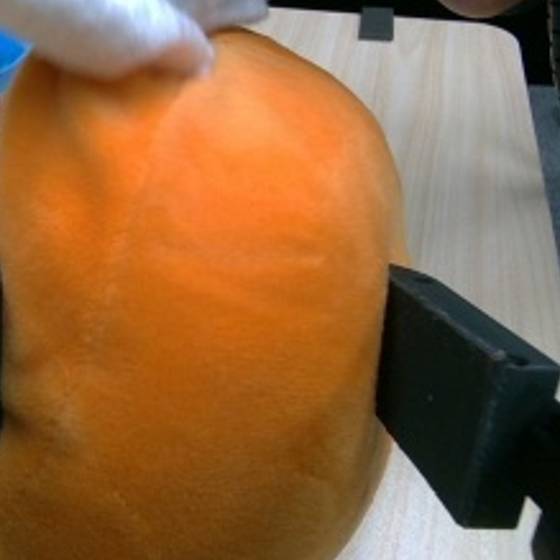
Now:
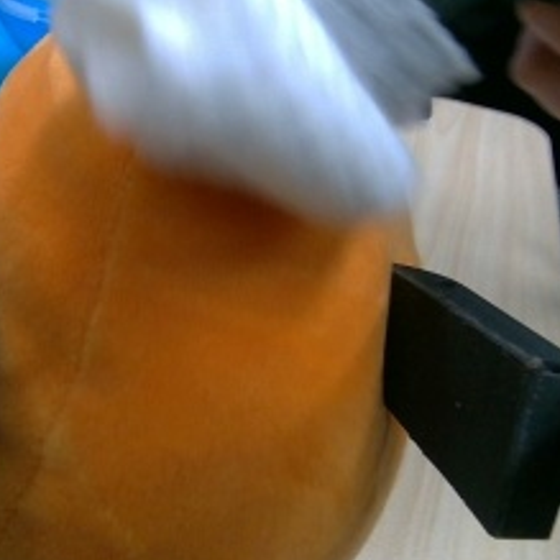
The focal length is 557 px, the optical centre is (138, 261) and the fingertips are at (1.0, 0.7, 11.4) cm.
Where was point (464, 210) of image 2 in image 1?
[434, 119]
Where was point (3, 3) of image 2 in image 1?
out of view
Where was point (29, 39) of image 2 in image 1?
out of view
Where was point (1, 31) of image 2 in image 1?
out of view
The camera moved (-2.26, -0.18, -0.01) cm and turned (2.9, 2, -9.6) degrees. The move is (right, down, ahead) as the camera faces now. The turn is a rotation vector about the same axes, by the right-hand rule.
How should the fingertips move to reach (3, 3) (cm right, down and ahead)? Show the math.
Same point in image 1: out of view, so can't triangulate
Depth ≈ 27.5 cm
Right of the camera = (x − centre x) × depth ÷ focal length = (3 − 138) × 27.5 ÷ 557 = -6.7 cm
Down from the camera = (y − centre y) × depth ÷ focal length = (3 − 261) × 27.5 ÷ 557 = -12.7 cm
Offset = (right, down, depth) − fingertips = (-6.7, -12.7, 27.5) − (1.0, 0.7, 11.4) = (-7.7, -13.4, 16.1) cm
Would the fingertips close on that exact spot? no
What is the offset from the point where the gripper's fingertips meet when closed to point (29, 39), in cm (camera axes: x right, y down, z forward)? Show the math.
Same point in image 1: out of view, so can't triangulate
Depth ≈ 26.5 cm
Right of the camera = (x − centre x) × depth ÷ focal length = (29 − 138) × 26.5 ÷ 557 = -5.2 cm
Down from the camera = (y − centre y) × depth ÷ focal length = (39 − 261) × 26.5 ÷ 557 = -10.6 cm
Offset = (right, down, depth) − fingertips = (-5.2, -10.6, 26.5) − (1.0, 0.7, 11.4) = (-6.2, -11.3, 15.1) cm
Would the fingertips close on that exact spot? no
